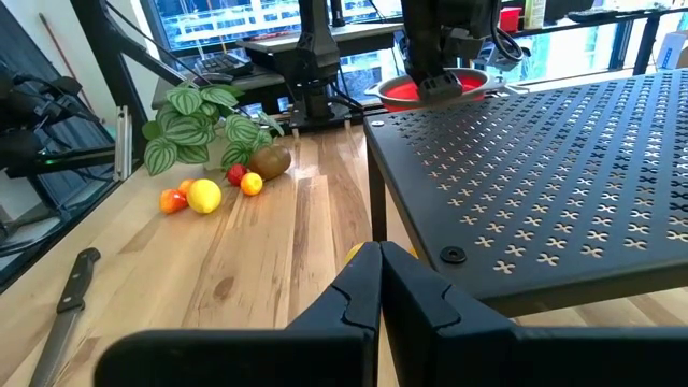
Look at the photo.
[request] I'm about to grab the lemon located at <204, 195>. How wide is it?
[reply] 4.4 cm, roughly.
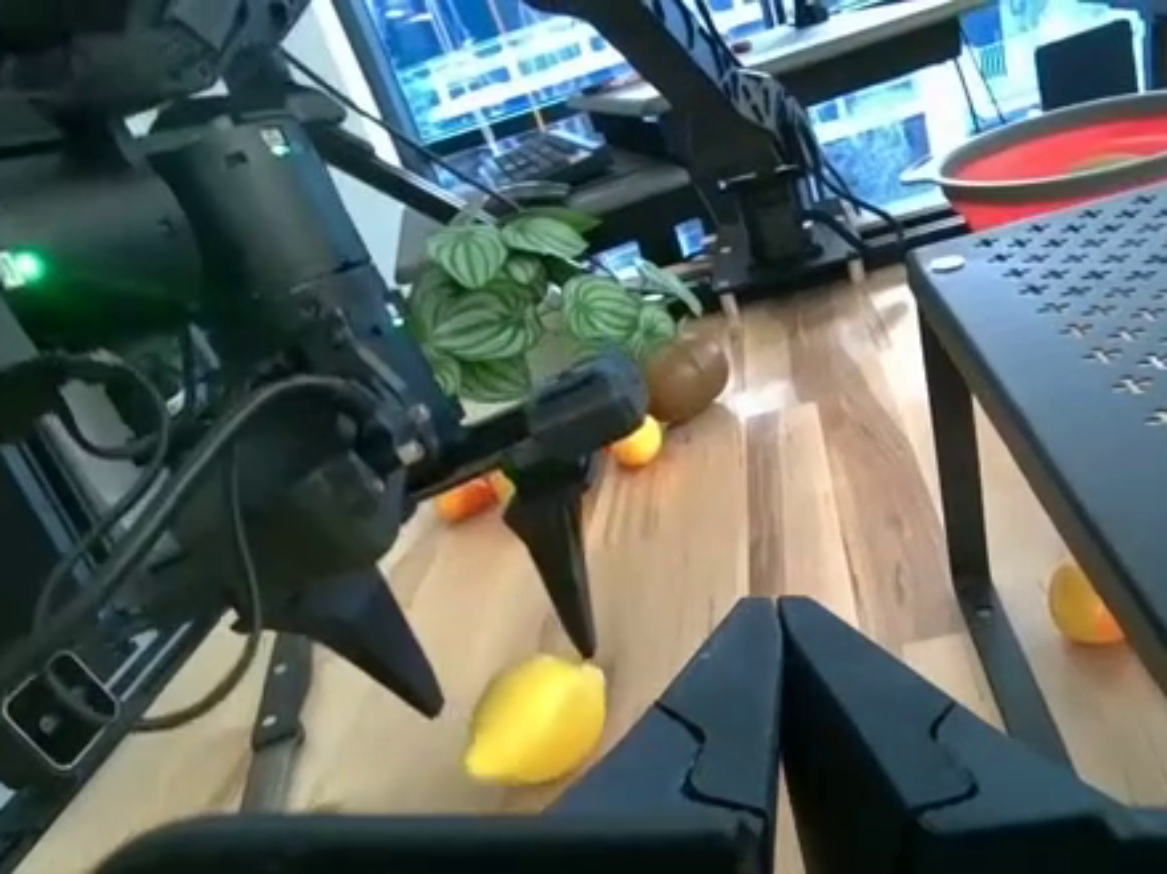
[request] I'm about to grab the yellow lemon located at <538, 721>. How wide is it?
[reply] 4.6 cm, roughly.
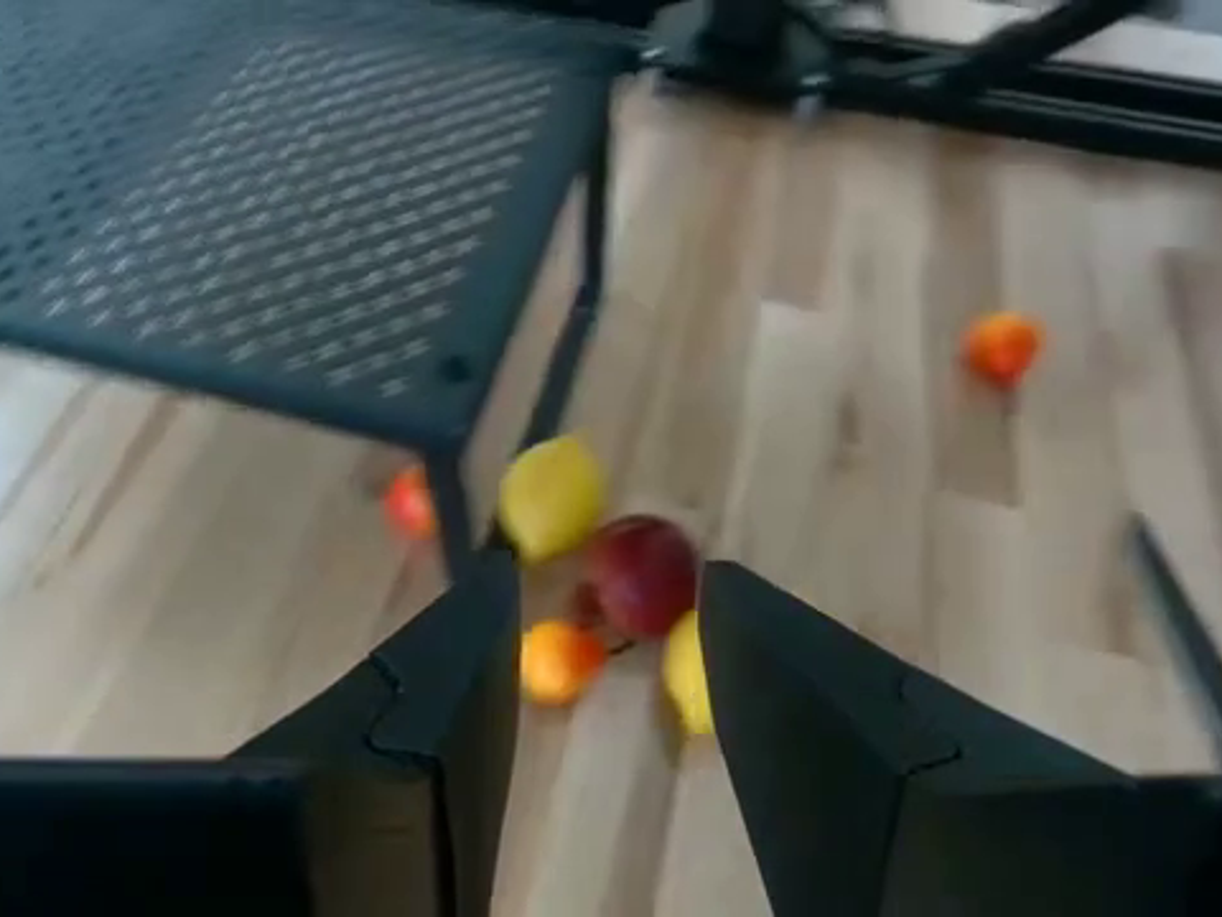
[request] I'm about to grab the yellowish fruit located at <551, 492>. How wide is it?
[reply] 4.6 cm, roughly.
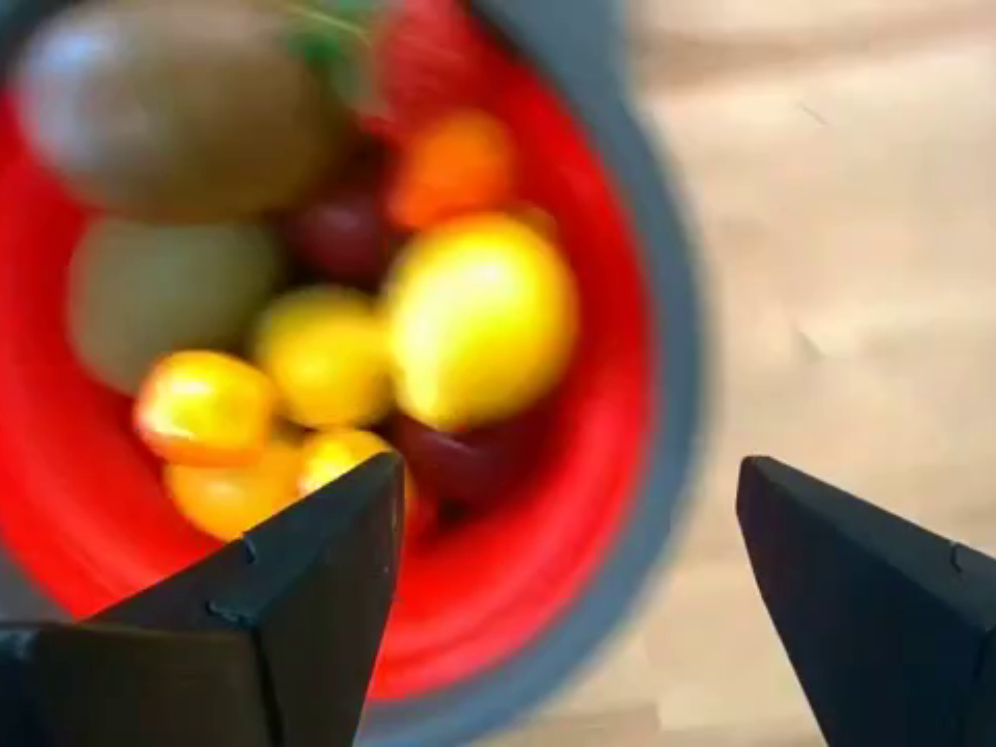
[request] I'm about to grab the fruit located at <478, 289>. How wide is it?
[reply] 4.4 cm, roughly.
